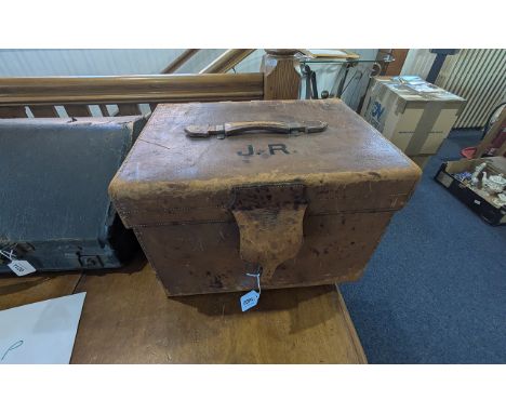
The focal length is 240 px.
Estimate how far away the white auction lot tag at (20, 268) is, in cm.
53.2
